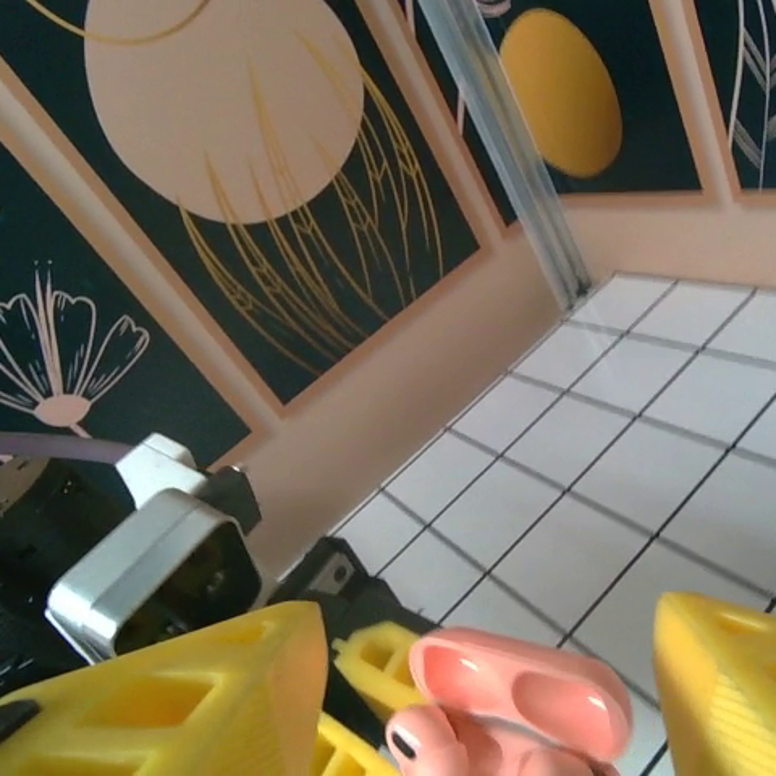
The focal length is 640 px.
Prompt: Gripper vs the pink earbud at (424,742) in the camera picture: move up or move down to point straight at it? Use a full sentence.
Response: Seen from the hand camera, aiming at the pink earbud at (424,742) calls for a shift down.

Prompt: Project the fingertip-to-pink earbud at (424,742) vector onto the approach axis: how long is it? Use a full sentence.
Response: Along the gripper's pointing direction, the pink earbud at (424,742) lies ahead of the fingertips by 2.9cm.

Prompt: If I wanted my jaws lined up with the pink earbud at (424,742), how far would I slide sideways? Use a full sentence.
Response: The side offset from the fingertips to the pink earbud at (424,742) works out to 1.3cm left.

